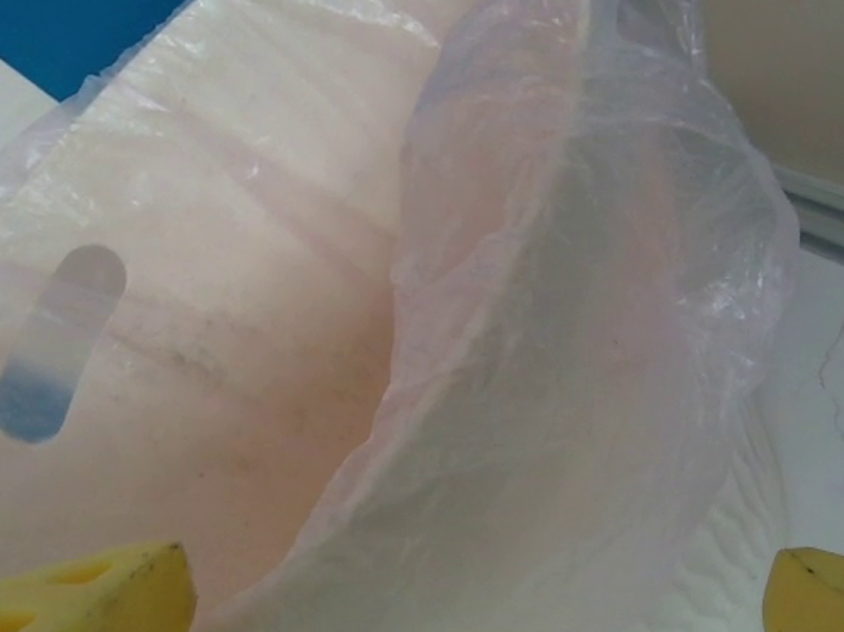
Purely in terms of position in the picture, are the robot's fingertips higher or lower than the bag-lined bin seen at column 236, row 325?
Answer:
lower
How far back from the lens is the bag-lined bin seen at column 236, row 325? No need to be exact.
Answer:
33 cm
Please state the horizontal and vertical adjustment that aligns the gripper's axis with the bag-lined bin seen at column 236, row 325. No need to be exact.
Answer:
left 12 cm, then down 7 cm
